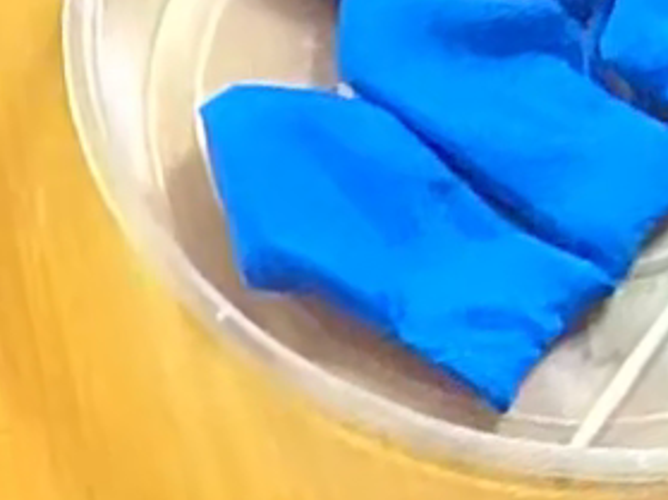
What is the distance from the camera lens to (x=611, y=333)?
333mm

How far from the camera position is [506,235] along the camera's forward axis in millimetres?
339

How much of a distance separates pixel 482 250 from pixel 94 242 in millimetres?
95

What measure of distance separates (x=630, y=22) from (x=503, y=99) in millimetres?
40

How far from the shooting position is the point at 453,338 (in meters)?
0.324

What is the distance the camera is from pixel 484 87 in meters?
0.359

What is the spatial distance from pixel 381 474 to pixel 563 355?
5.0 centimetres

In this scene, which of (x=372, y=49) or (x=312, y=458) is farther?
(x=372, y=49)

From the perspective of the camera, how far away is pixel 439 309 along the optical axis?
32.8 centimetres

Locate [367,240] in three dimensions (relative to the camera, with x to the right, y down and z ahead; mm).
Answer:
(8, -2, 332)

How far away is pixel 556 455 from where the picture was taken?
0.314 metres

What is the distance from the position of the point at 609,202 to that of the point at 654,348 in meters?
0.036

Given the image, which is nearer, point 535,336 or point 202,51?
point 535,336

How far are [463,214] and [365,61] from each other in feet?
0.165

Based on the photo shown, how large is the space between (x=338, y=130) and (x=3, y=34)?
3.83 inches

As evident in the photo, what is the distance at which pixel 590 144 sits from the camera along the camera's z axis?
0.351 metres

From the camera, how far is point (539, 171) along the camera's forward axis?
34.7 cm

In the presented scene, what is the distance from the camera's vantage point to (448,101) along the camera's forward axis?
0.356 meters

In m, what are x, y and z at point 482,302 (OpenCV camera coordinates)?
(0.034, 0.012, 0.330)

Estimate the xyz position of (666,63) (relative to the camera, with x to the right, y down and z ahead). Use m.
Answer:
(0.081, -0.045, 0.362)

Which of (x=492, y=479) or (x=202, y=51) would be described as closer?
(x=492, y=479)
